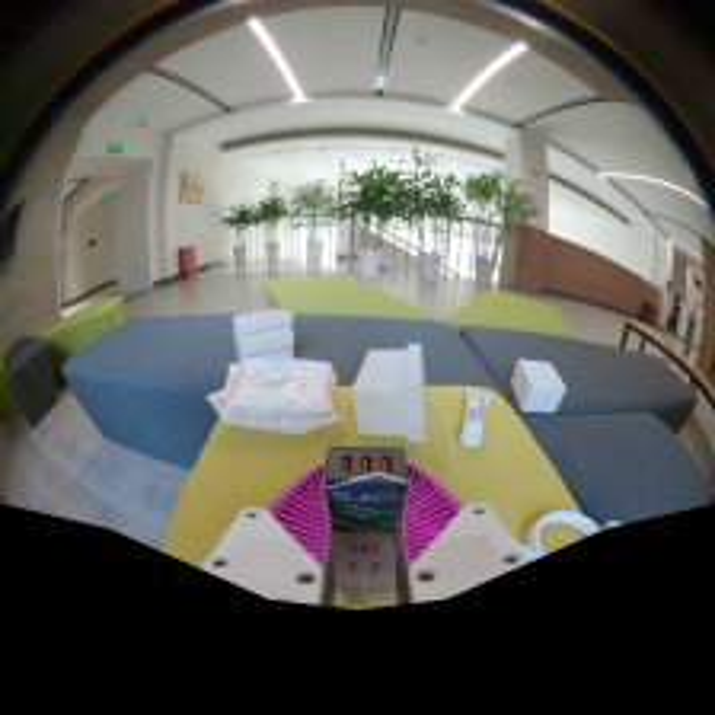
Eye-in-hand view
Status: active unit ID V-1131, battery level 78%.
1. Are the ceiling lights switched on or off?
Switched on
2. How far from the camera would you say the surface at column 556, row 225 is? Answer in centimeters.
461.2 cm
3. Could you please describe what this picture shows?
A gripper holds a dark device with orange ports above a yellow surface with several white items, in a bright lobby with blue and green seating and potted plants.
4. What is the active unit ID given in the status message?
The active unit ID is V-1131.
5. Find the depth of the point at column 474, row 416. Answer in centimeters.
31.3 cm
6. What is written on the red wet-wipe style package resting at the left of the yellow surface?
The soft package at the left of the yellow surface is mostly white, not red.
